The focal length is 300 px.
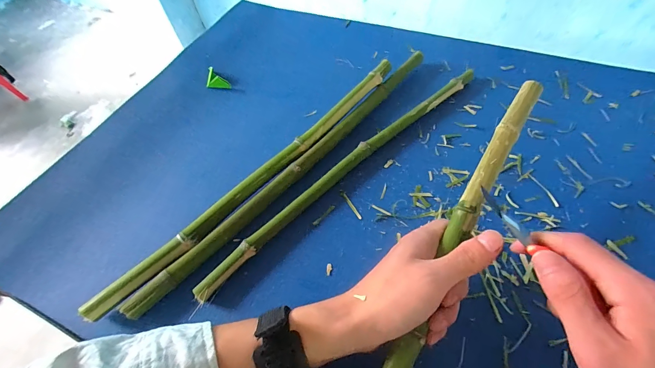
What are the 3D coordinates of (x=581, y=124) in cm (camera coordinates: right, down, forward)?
(34.3, -8.0, 41.0)

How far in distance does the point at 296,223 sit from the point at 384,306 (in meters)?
0.15

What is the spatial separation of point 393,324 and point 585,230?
0.859 feet

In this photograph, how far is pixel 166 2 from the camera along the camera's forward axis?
1.81m

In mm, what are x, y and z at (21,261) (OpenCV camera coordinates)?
(-344, 88, 342)

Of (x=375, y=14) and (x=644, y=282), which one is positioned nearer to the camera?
(x=644, y=282)

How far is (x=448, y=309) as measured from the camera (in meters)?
0.25

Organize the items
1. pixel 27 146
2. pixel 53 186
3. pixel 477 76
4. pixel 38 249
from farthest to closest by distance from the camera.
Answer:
pixel 27 146 > pixel 477 76 > pixel 53 186 > pixel 38 249

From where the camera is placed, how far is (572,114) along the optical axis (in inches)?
16.53

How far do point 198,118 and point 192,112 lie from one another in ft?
0.05

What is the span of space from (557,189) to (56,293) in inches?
22.79

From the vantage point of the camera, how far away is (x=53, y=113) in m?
1.97

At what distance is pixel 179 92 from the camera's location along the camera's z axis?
0.47 metres

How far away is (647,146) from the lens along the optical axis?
0.39m

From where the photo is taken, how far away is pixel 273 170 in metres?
0.37

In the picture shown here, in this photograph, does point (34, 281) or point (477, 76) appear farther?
point (477, 76)

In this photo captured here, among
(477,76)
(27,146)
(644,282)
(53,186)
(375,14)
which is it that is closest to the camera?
(644,282)

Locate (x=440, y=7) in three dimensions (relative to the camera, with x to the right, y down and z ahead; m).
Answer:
(0.505, -0.795, 1.365)

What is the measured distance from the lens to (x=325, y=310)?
0.764 ft

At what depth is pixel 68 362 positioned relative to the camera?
0.21m

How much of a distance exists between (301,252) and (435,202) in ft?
0.54

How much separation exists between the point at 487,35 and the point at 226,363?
1.56 metres

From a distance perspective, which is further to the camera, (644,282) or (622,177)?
(622,177)
